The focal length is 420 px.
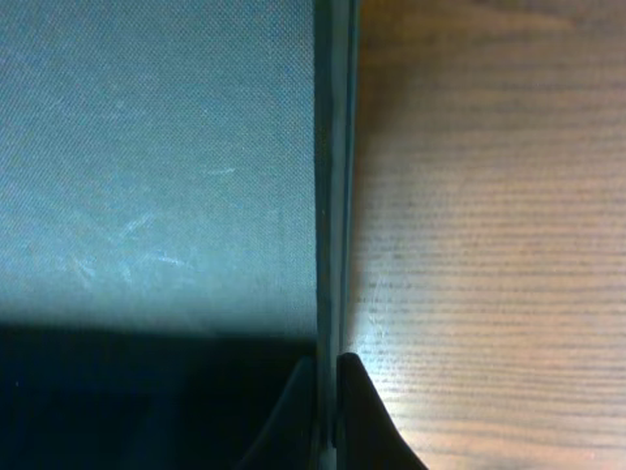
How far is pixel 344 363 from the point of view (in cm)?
8.7

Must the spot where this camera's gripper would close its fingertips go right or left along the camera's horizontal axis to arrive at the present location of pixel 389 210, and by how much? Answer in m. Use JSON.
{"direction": "right", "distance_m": 0.023}

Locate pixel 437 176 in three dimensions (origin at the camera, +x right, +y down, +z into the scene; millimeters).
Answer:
(38, -18, 129)

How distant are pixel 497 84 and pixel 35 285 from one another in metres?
0.17

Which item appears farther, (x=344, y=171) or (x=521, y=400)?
(x=521, y=400)

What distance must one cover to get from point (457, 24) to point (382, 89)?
0.97 inches

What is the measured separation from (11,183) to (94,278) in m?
0.04

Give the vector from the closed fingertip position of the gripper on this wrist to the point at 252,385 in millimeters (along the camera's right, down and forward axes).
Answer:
(-26, 27, 78)

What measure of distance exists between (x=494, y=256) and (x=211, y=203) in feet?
0.31

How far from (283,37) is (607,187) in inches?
4.13

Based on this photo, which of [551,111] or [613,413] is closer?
[551,111]

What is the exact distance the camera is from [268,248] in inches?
5.66

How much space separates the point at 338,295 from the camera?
5.97 inches

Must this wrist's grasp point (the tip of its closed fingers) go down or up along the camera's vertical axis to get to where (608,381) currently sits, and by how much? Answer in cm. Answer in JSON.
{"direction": "down", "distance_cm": 2.3}

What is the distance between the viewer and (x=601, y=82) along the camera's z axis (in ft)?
0.37

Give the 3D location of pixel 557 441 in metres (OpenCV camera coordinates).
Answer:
(0.107, 0.090, 0.181)

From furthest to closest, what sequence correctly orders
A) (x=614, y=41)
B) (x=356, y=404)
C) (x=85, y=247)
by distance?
(x=85, y=247)
(x=614, y=41)
(x=356, y=404)

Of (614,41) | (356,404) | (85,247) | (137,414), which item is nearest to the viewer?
(356,404)

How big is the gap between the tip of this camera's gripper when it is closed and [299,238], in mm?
57

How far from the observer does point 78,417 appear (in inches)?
7.06

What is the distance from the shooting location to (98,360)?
0.578 ft

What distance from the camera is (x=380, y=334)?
161 mm

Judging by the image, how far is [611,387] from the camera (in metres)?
0.16

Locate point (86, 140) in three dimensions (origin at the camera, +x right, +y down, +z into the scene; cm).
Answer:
(-7.1, -3.0, 13.3)

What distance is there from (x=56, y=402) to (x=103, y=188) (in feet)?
0.35

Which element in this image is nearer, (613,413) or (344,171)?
(344,171)

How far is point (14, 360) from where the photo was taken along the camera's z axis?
0.595ft
